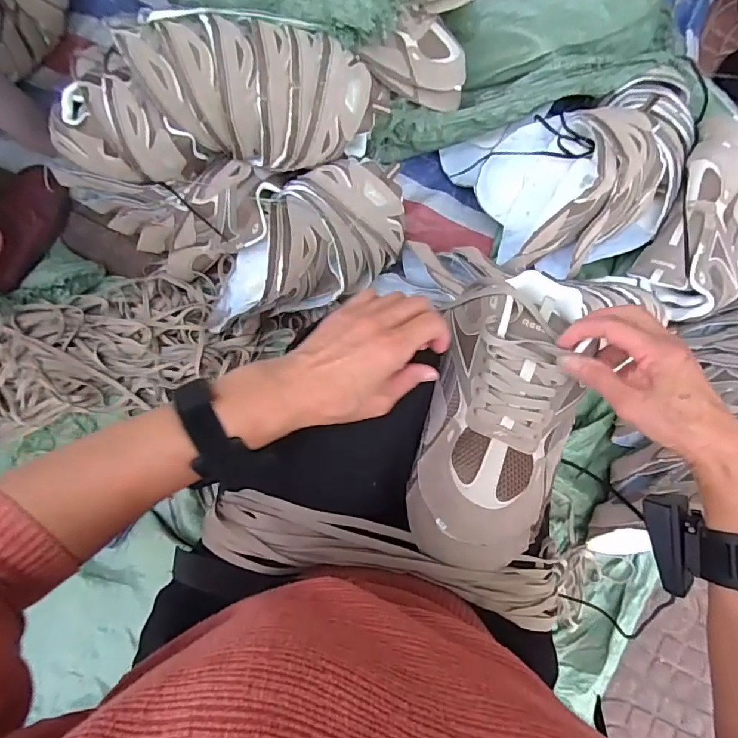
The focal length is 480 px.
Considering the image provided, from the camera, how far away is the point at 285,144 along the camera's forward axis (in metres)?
0.612

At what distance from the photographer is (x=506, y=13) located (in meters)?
0.656

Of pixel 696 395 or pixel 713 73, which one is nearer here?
pixel 696 395

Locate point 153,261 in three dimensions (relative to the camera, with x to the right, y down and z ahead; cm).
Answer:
(-35.6, -17.7, 79.5)

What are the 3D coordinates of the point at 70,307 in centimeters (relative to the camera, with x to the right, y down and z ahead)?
(-46.2, -9.5, 74.6)

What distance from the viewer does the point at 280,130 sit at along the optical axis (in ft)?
1.965

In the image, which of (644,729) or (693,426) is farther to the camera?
(644,729)

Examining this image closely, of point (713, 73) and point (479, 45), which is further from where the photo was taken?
point (713, 73)

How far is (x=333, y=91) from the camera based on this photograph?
58.3 centimetres

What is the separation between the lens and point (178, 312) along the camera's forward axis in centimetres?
74.6

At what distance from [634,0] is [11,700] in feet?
3.202

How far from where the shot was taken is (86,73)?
2.047ft

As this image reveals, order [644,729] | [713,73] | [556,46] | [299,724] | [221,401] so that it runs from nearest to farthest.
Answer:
1. [299,724]
2. [221,401]
3. [556,46]
4. [644,729]
5. [713,73]

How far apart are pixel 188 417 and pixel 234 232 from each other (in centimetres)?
46.5

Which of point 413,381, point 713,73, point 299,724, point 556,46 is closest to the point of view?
point 299,724

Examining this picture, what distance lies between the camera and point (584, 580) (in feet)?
2.509

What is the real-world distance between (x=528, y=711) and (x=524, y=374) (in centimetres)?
24.1

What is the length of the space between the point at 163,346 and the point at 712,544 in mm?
714

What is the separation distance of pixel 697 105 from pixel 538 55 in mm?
364

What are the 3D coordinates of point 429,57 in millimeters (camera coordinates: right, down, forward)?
(84, -429, 658)

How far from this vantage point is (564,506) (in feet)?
2.496

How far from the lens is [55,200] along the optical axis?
77.4cm

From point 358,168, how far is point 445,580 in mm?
512
